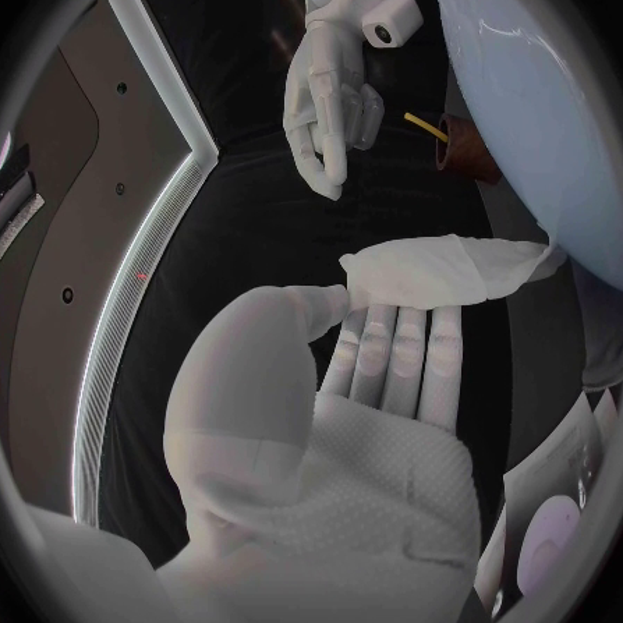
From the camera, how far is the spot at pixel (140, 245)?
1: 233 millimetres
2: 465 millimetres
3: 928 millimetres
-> 3
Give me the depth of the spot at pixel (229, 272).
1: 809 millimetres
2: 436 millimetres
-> 1
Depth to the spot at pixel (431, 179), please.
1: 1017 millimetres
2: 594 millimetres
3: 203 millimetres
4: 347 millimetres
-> 2
